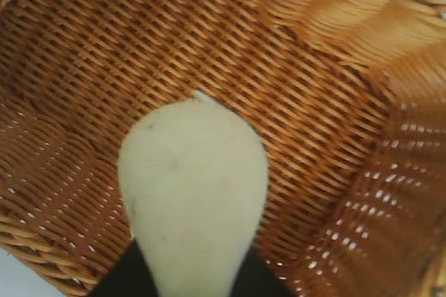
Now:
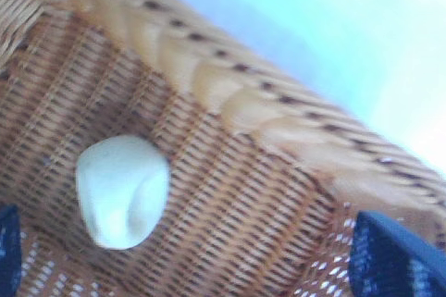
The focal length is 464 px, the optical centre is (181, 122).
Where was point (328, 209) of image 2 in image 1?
[383, 113]
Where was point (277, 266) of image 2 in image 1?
[324, 174]
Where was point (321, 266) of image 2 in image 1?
[375, 176]
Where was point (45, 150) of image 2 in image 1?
[74, 47]
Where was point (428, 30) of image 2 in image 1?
out of view
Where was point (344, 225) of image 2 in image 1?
[402, 129]
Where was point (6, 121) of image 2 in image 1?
[34, 16]
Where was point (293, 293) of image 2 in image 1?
[344, 205]
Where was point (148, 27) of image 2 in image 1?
out of view
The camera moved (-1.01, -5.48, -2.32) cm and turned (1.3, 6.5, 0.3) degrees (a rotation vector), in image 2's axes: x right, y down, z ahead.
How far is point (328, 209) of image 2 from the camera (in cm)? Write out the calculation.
In image 1: (383, 113)
Lens distortion: small
Without the rotation = (383, 113) rotated by (-1.3, -6.5, -0.3) degrees = (323, 123)
Shift in y = 123 − 209 = -86 px
Pixels from centre = 123 − 122 = 1 px
Depth = (focal length × move down − pixels from centre × move ahead) / shift = (464 × (-5.48) − 1 × (-2.32)) / (-86) = (-2542.72 − (-2.32)) / (-86) = -2540.4 / (-86) = 29.5 cm
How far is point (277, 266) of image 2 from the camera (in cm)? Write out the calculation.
In image 1: (324, 174)
Lens distortion: small
Without the rotation = (324, 174) rotated by (-1.3, -6.5, -0.3) degrees = (269, 183)
Shift in y = 183 − 266 = -83 px
Pixels from centre = 183 − 122 = 61 px
Depth = (focal length × move down − pixels from centre × move ahead) / shift = (464 × (-5.48) − 61 × (-2.32)) / (-83) = (-2542.72 − (-141.52)) / (-83) = -2401.2 / (-83) = 28.9 cm
